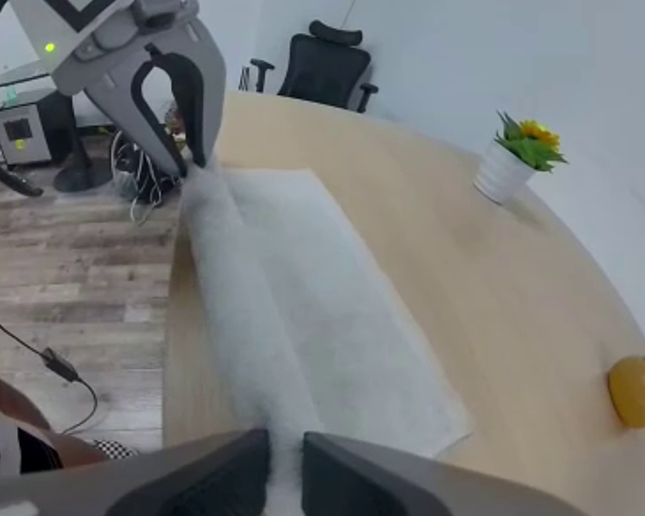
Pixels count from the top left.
Of the two, the towel near column 311, row 299 and the spot at column 212, row 402, the farther is the towel near column 311, row 299.
The spot at column 163, row 200 sits 138.3 cm from the camera.
The spot at column 426, row 433 has a depth from the camera of 13.7 cm.
The depth of the spot at column 479, row 82 is 98.2 cm.
The towel near column 311, row 299 and the spot at column 479, row 82 are 131.5 cm apart.
The z-distance from the camera to the spot at column 462, row 308 is 23.2 cm.
The spot at column 248, row 205 has a depth from the camera of 23.6 cm.
